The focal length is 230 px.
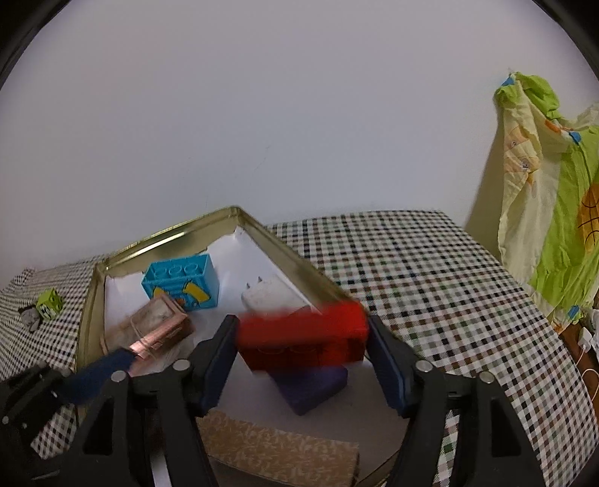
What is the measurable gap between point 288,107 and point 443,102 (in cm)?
23.3

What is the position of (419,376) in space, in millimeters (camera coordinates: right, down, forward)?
(42, 46, 64)

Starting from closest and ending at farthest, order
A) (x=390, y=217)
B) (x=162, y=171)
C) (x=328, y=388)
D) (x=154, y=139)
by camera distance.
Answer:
1. (x=328, y=388)
2. (x=154, y=139)
3. (x=162, y=171)
4. (x=390, y=217)

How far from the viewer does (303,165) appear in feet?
0.977

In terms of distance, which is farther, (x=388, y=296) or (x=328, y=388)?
(x=388, y=296)

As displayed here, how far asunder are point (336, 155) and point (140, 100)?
28.5 cm

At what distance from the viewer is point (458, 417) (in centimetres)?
9.4

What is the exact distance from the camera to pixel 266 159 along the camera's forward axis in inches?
11.36

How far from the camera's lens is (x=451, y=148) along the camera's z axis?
0.294 metres

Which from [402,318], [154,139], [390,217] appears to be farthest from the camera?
[390,217]

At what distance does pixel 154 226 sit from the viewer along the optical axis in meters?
0.315

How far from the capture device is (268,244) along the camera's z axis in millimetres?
227

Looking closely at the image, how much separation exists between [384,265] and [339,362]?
0.499 feet

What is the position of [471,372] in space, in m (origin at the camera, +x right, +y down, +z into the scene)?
(0.131, 0.096, 0.120)

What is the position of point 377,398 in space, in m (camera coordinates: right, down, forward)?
(0.049, 0.097, 0.117)

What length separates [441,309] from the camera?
17.8 centimetres

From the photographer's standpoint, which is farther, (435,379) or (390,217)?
(390,217)

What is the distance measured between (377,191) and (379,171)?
0.103ft

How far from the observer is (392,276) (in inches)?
8.74

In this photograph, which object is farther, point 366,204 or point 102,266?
point 366,204

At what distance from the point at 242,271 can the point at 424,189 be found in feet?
0.995

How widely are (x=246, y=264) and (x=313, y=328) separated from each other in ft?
0.482

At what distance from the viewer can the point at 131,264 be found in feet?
0.722
